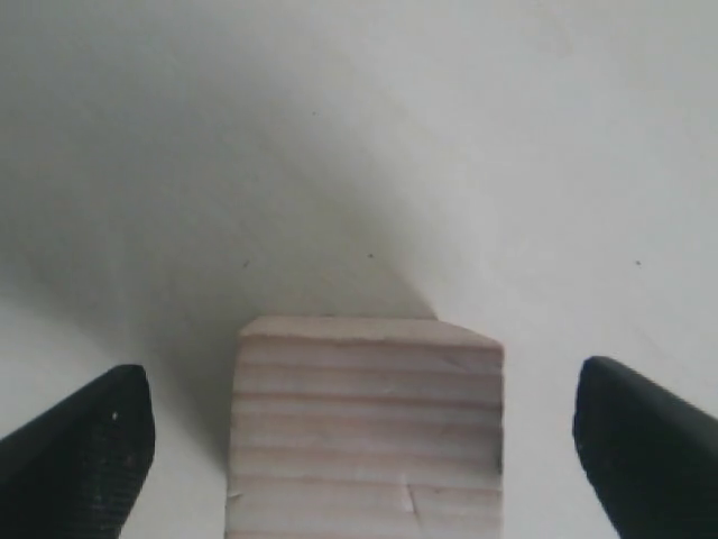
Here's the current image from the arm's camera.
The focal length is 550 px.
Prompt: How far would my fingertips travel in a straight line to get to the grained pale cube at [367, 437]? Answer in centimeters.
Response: The fingertips are 2.0 cm from the grained pale cube at [367, 437].

